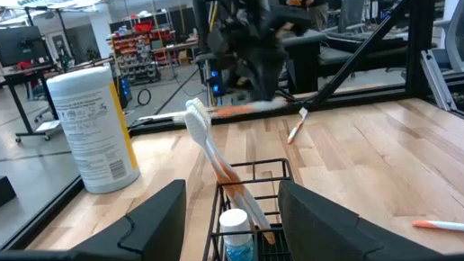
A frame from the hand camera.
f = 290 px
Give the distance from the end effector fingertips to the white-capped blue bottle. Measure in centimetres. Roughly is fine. 14 centimetres
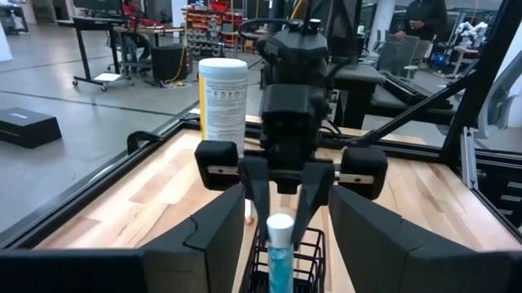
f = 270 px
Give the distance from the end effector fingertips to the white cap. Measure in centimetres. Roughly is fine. 10 centimetres
